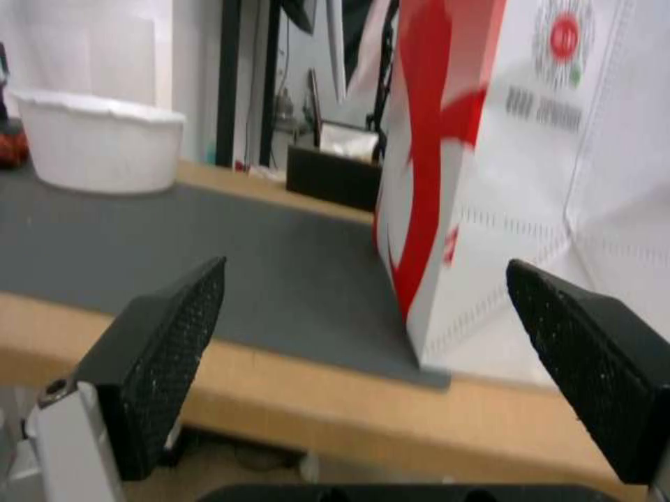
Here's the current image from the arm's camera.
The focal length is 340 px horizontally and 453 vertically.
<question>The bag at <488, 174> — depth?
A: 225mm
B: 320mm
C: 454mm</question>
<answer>A: 225mm</answer>
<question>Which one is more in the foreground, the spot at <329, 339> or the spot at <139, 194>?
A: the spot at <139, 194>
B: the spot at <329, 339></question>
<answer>B: the spot at <329, 339></answer>
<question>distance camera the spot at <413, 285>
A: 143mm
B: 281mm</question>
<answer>B: 281mm</answer>
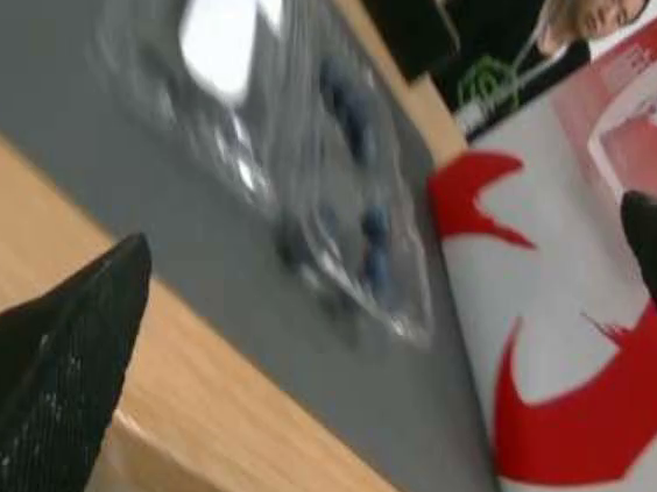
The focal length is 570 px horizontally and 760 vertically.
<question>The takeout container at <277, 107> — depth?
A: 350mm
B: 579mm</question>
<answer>A: 350mm</answer>
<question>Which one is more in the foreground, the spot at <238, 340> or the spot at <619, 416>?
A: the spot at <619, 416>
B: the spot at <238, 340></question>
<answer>B: the spot at <238, 340></answer>
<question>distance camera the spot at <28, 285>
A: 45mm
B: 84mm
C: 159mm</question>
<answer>C: 159mm</answer>
